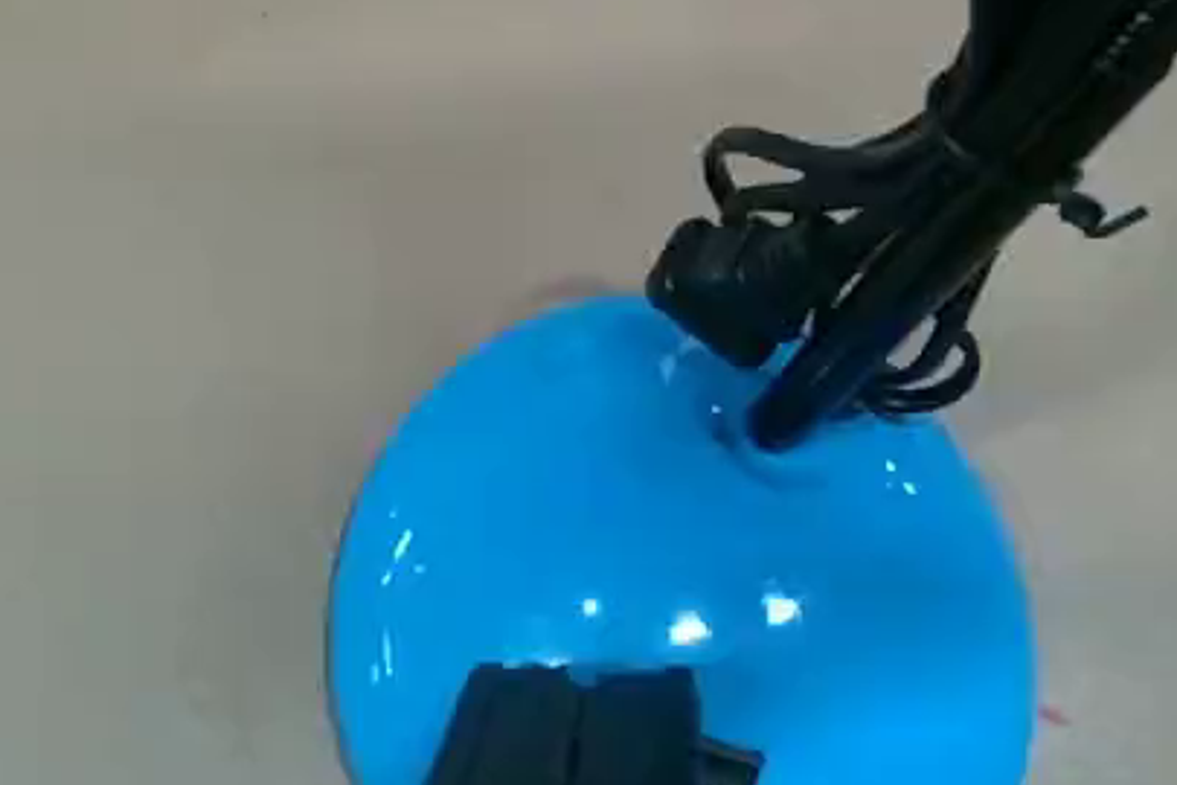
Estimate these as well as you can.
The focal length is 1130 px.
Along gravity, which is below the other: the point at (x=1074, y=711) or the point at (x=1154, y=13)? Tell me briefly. The one that's lower is the point at (x=1074, y=711).
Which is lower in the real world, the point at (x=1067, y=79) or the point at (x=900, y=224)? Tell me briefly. Of the point at (x=1067, y=79) and the point at (x=900, y=224), the point at (x=900, y=224) is lower.
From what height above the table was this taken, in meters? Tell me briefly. The camera is 0.218 meters above the table.
